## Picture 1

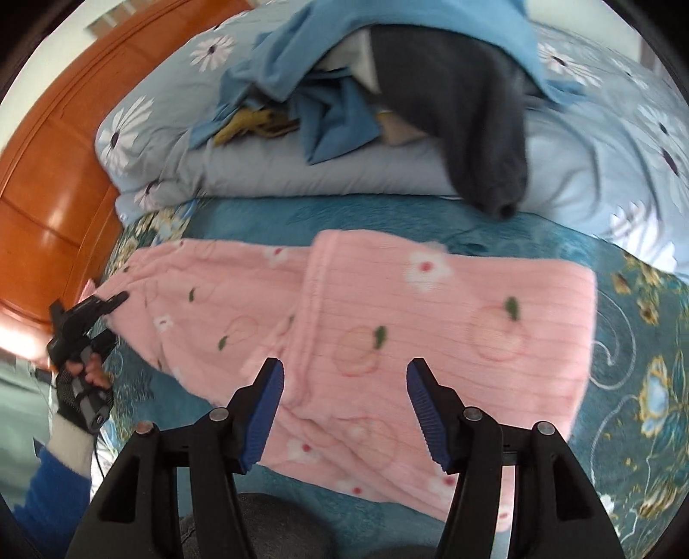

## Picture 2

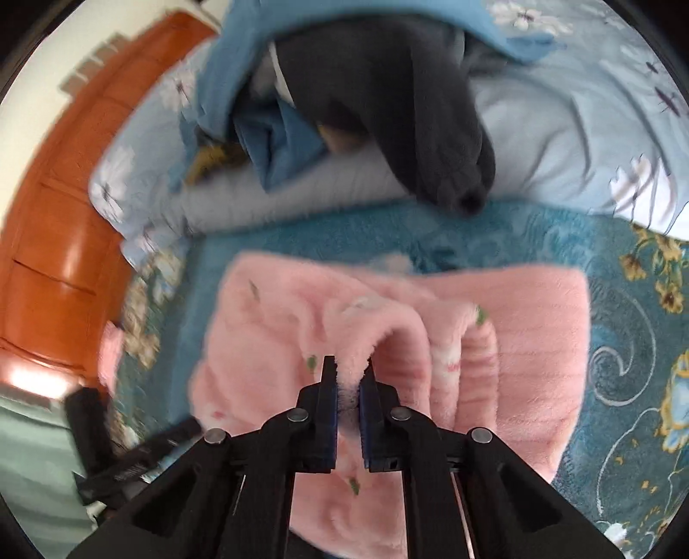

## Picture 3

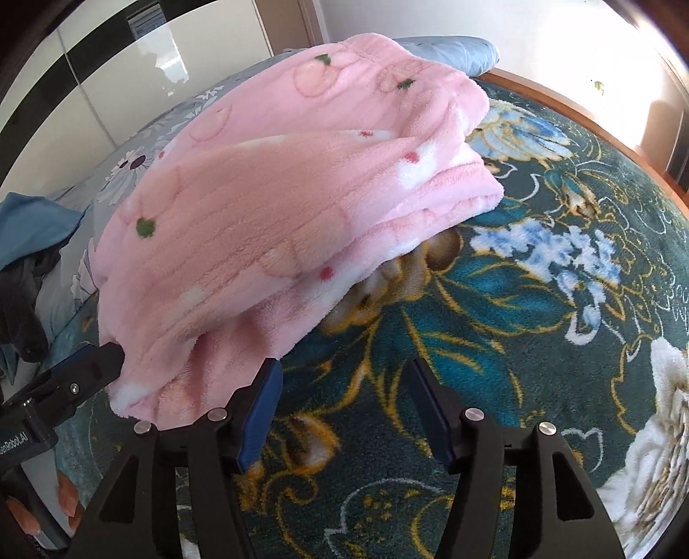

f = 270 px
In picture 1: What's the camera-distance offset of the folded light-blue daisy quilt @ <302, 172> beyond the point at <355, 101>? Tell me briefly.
The folded light-blue daisy quilt @ <302, 172> is farther by 7 centimetres.
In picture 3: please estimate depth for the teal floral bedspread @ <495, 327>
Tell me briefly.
That's 13 centimetres.
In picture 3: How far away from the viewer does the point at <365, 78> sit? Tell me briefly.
Depth: 15 centimetres.
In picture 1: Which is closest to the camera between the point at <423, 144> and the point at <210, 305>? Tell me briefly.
The point at <423, 144>.
